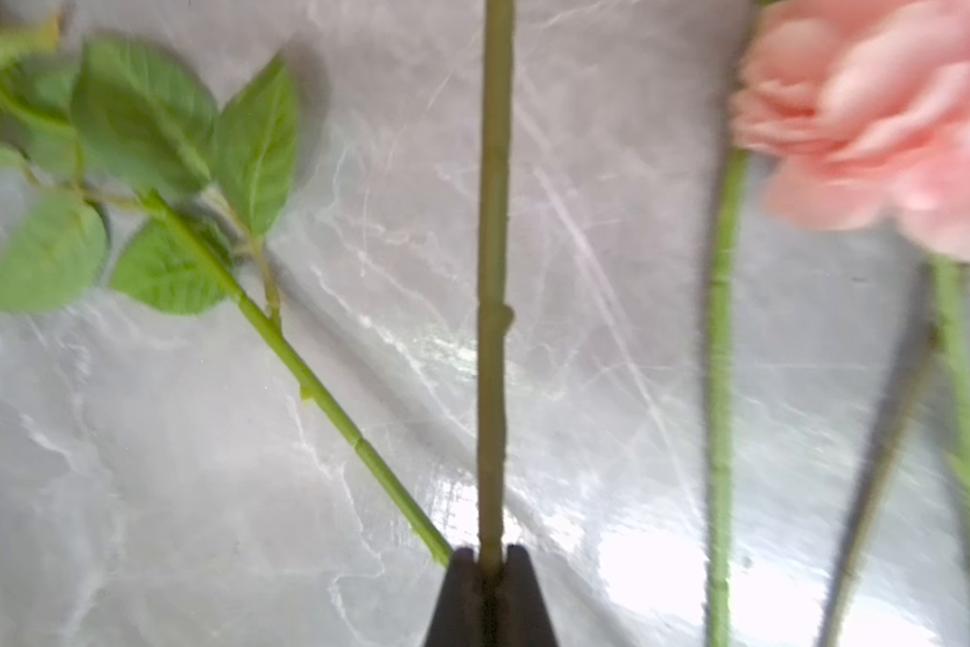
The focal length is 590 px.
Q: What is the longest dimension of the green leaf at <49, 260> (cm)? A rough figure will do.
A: 5 cm
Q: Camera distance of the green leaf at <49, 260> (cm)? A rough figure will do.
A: 21 cm
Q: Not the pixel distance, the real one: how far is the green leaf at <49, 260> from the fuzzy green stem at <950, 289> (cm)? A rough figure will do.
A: 28 cm
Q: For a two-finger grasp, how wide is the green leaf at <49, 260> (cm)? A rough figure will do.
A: 3 cm
